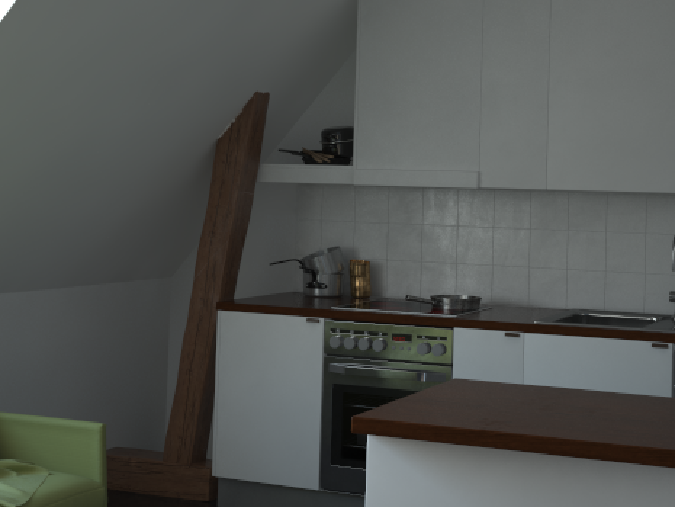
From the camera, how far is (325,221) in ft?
20.9

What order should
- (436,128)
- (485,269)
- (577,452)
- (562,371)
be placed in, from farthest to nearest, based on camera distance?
(485,269), (436,128), (562,371), (577,452)

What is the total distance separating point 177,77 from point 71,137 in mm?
520

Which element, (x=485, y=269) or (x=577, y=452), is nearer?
(x=577, y=452)

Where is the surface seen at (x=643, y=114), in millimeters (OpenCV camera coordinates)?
(1266, -575, 5260)

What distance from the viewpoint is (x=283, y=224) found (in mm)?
6481

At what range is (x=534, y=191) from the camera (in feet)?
19.5

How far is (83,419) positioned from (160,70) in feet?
6.18

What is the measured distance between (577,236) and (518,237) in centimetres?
27

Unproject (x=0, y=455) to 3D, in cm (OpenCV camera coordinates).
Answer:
(-119, 71, 467)

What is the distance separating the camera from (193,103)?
5.49 meters

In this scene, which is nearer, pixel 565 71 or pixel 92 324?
pixel 565 71

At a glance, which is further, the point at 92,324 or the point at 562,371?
the point at 92,324

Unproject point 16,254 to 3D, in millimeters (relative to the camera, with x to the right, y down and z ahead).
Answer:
(-1320, 2, 5363)

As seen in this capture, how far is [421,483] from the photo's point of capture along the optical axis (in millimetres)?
2969

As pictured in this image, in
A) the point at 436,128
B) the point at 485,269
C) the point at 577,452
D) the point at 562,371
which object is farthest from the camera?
the point at 485,269

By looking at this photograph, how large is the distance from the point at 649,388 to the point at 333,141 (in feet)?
6.31

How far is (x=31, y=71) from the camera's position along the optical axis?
4.44m

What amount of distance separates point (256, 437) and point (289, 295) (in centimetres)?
79

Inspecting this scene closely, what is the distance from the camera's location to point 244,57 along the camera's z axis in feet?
18.1

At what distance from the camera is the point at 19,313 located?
18.5ft

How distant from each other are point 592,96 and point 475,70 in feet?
1.76

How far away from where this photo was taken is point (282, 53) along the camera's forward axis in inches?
226
